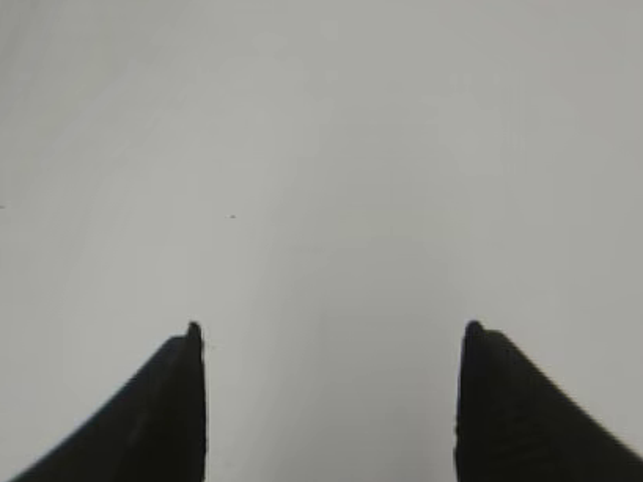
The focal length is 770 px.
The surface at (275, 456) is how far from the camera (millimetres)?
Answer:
approx. 335 mm
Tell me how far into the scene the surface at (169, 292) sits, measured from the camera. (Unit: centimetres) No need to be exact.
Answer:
approx. 37 cm
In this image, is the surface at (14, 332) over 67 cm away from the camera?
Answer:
no
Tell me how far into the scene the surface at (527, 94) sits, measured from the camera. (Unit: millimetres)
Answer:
approx. 464 mm
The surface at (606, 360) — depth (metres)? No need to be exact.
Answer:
approx. 0.37 m
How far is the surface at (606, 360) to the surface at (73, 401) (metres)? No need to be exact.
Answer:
approx. 0.25 m
